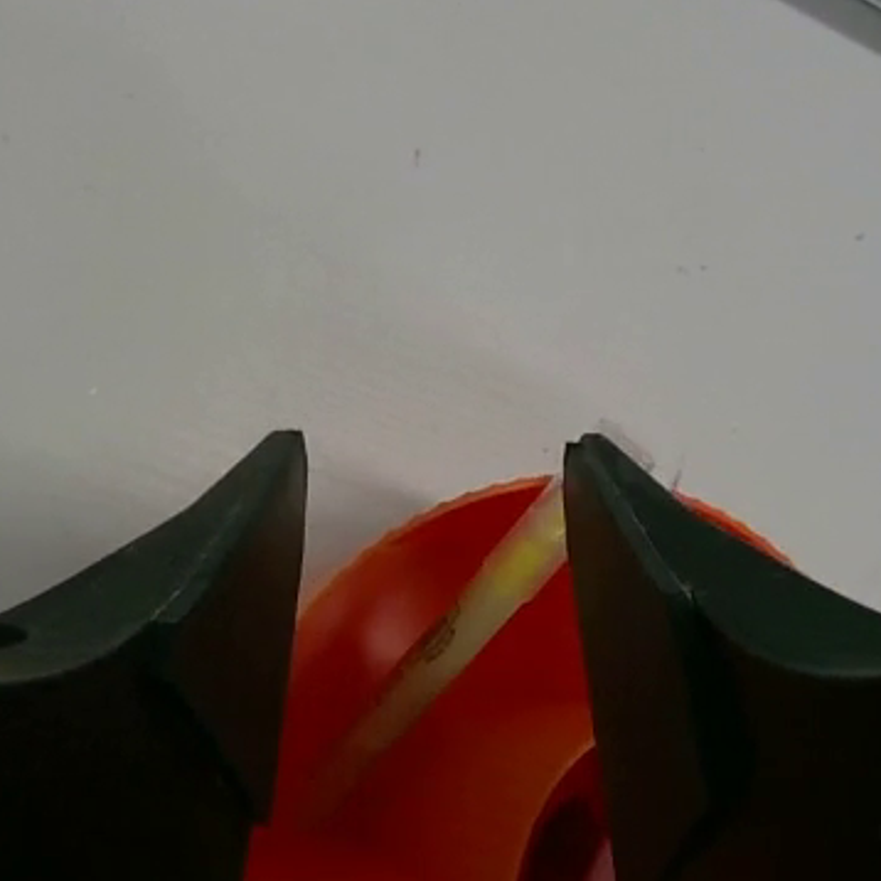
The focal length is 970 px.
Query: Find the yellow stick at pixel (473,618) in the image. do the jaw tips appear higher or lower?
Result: higher
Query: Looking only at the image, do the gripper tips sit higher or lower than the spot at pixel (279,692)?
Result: higher
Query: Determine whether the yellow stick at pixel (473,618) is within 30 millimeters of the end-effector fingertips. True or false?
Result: false
